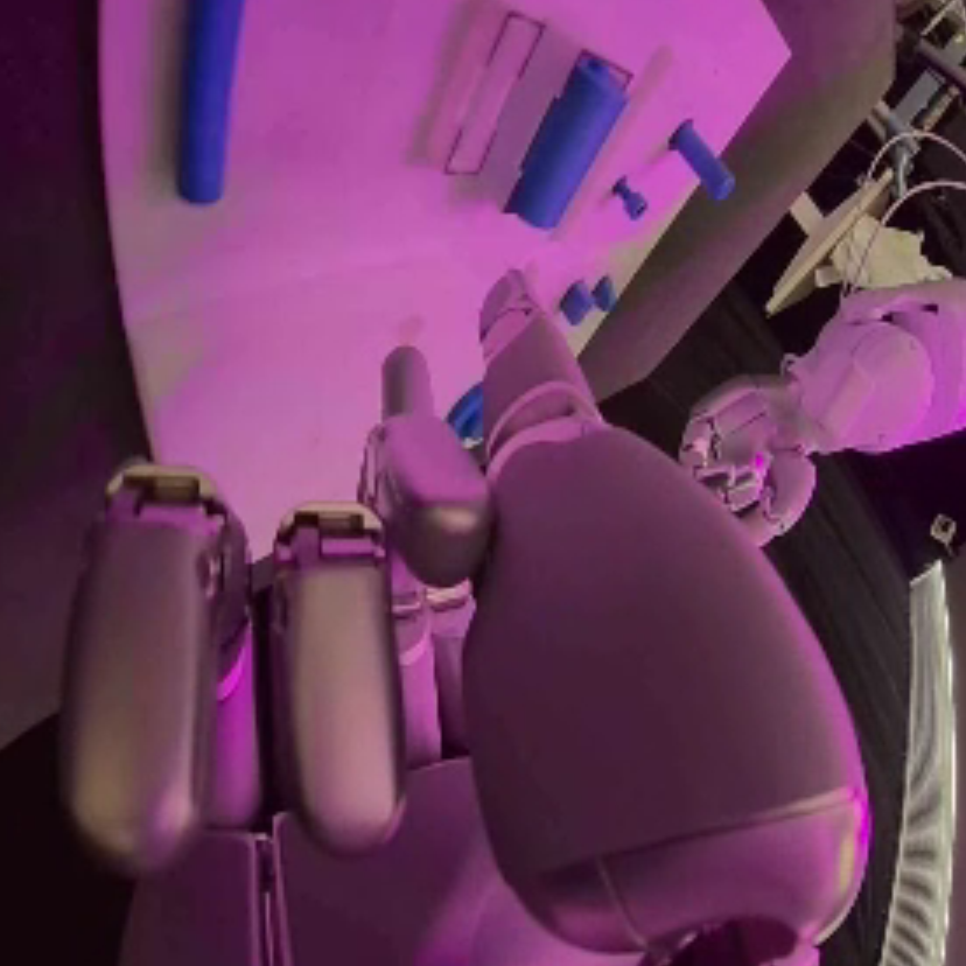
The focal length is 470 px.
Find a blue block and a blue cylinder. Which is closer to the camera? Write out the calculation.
Blue block: pixel (684, 138), depth ≈ 24.0 cm
Blue cylinder: pixel (568, 138), depth ≈ 16.5 cm
Depths: 16.5 < 24.0
Answer: blue cylinder
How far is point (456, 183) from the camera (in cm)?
18.4
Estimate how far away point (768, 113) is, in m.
0.313
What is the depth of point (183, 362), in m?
0.153
